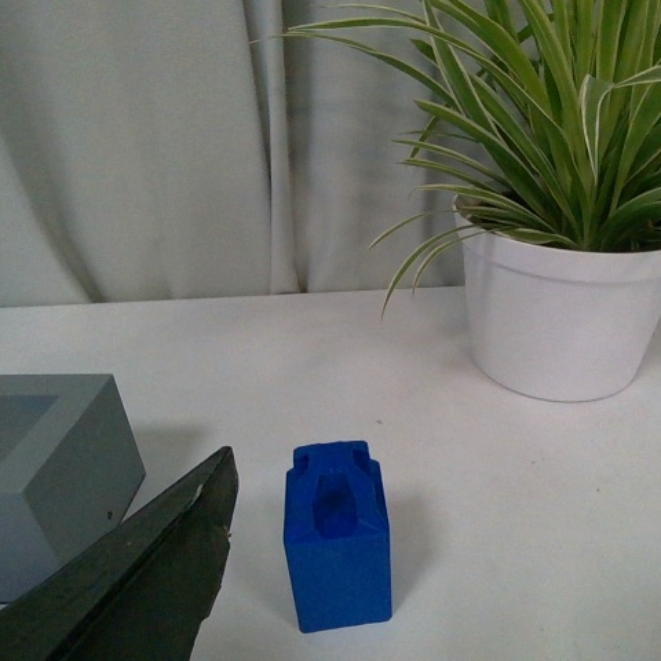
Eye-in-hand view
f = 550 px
Would the striped green plant survive a crop that discards the right half of the image? -> no
With sorted(objs, key=lambda o: -o.x), would the striped green plant appear after or before a detection at the image's centre column? -> before
